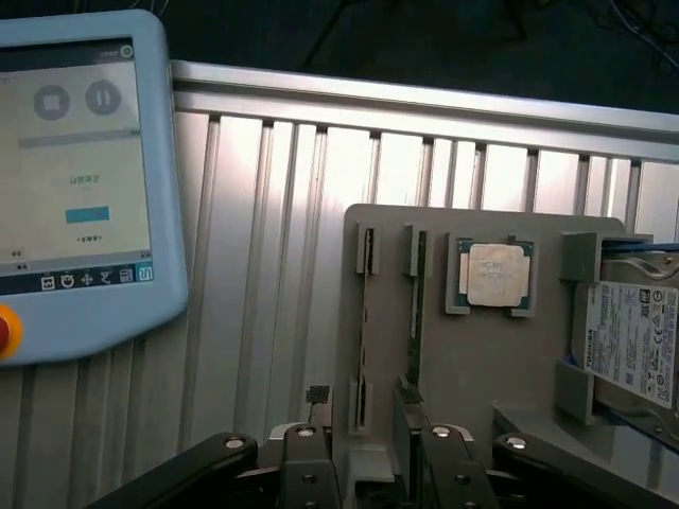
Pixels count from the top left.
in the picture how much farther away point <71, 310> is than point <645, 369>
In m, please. 0.044
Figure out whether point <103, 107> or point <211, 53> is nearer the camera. point <103, 107>
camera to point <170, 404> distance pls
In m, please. 0.304
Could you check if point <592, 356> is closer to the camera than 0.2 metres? nope
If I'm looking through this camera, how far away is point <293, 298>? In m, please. 0.306
